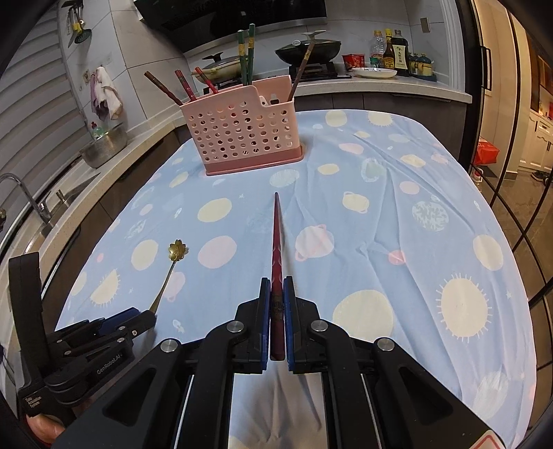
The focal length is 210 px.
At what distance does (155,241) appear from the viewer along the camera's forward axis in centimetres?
28.3

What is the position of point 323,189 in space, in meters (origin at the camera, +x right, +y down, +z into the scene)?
(0.062, -0.058, 0.283)

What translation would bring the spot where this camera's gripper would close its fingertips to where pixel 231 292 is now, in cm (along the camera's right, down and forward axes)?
(-4.7, 2.3, 7.3)

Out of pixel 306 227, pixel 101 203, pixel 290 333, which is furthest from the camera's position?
pixel 101 203

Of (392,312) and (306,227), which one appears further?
(306,227)

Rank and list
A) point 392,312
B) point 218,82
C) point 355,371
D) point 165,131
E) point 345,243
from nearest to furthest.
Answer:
point 355,371
point 392,312
point 345,243
point 165,131
point 218,82

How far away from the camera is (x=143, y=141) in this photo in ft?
2.10

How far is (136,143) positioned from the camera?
671 mm

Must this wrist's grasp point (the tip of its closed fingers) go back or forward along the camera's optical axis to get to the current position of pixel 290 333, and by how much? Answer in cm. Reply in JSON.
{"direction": "back", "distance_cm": 5.1}

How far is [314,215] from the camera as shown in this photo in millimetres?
253

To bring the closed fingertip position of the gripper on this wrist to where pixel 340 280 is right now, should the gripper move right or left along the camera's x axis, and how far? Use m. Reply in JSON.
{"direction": "right", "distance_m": 0.057}

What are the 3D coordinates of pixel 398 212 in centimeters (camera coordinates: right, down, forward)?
(14.5, -2.3, 22.8)

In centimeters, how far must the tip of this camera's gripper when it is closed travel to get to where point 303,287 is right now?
6.7

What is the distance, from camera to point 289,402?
0.400 feet

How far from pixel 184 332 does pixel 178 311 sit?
0.088ft

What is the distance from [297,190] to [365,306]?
0.605ft

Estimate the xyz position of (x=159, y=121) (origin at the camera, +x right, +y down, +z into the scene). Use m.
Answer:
(-0.594, -0.562, 0.856)

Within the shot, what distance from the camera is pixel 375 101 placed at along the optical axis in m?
0.65

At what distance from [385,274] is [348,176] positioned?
0.546 ft

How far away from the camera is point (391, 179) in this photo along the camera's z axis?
27.3 centimetres

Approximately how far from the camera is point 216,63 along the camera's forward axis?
77.4cm

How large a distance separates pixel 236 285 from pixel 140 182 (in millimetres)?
680

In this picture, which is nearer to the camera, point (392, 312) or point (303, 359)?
point (303, 359)

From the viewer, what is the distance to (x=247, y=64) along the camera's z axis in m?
0.23

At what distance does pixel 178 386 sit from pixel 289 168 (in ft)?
1.10

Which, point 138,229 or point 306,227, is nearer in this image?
point 306,227

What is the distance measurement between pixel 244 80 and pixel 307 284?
28.7cm
